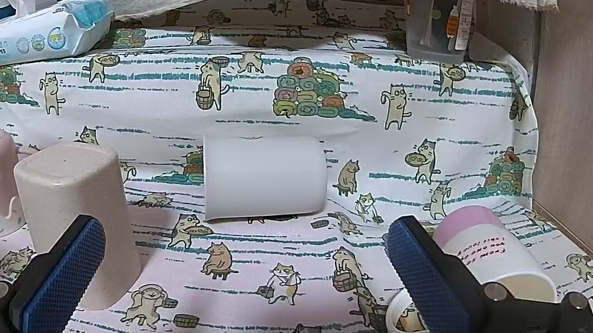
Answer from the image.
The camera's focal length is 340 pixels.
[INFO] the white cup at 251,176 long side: 110 millimetres
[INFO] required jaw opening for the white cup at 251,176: 73 millimetres
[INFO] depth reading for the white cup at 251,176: 291 millimetres
